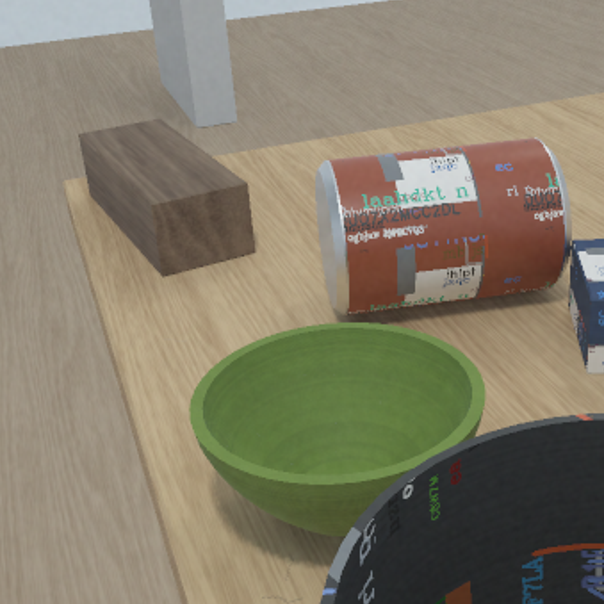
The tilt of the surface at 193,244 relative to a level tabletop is 90 deg.
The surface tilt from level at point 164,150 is 0 deg.
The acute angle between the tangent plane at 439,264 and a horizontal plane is 85 deg.
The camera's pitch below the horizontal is 27 deg.
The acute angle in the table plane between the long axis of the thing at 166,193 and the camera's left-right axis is 65 deg.
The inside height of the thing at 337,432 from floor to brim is 0.04 metres.
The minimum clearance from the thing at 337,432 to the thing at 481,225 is 0.06 metres.
